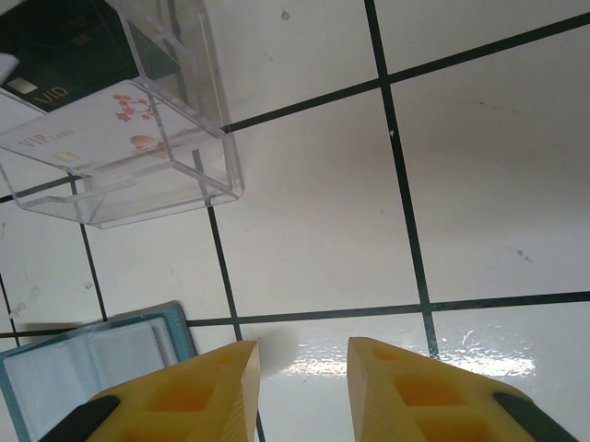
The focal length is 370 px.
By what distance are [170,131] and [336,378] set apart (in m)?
0.144

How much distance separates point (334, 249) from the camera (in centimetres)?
17.3

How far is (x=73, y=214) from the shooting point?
8.30 inches

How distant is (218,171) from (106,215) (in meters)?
0.082

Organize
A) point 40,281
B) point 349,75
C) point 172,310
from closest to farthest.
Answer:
1. point 349,75
2. point 172,310
3. point 40,281

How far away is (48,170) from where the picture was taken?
0.238 metres

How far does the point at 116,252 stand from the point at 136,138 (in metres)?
0.086

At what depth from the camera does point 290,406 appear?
0.194 meters

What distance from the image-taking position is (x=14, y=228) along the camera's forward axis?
0.259 metres

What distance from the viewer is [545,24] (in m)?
0.131

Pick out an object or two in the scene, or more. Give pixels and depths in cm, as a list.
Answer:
- card holder [88,368]: 23.0 cm

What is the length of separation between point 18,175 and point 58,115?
0.435ft

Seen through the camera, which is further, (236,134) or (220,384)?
(236,134)

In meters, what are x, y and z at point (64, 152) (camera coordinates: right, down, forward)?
(-0.117, -0.037, 0.183)

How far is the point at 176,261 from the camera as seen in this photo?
20.9 centimetres

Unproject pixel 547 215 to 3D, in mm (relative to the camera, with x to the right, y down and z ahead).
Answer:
(97, -4, 139)

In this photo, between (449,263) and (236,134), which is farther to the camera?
(236,134)

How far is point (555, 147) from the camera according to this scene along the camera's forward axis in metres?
0.135
